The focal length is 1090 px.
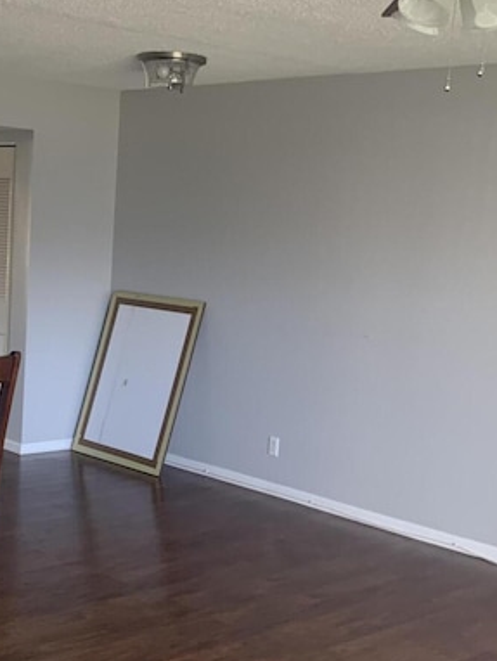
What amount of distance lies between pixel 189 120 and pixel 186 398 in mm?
1742

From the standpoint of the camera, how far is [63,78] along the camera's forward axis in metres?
6.63

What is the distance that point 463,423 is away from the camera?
557 cm

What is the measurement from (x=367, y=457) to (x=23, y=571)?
2.12 meters

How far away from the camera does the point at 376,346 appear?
233 inches

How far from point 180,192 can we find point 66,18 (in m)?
2.34

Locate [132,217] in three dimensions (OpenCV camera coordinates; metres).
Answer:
(-0.77, -0.75, 7.19)

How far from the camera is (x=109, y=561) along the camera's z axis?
4937mm

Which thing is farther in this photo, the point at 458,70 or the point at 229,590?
the point at 458,70

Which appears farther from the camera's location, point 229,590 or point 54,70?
point 54,70

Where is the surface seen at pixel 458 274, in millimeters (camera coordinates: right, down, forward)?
(1040, -275, 5601)

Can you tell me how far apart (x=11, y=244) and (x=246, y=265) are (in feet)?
5.16

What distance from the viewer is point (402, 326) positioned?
5.81 meters

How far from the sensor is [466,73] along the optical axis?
557 cm

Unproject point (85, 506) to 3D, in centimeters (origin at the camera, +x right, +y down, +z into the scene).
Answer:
(-89, 96, 585)

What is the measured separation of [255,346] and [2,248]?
183 cm

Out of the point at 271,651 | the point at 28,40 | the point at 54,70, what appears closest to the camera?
the point at 271,651

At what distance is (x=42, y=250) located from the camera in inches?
272

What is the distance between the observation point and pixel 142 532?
17.9 feet

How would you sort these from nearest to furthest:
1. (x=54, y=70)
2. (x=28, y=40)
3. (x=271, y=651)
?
(x=271, y=651) → (x=28, y=40) → (x=54, y=70)

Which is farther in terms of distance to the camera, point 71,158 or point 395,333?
point 71,158

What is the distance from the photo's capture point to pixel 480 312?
5516 mm

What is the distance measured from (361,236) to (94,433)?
2295mm
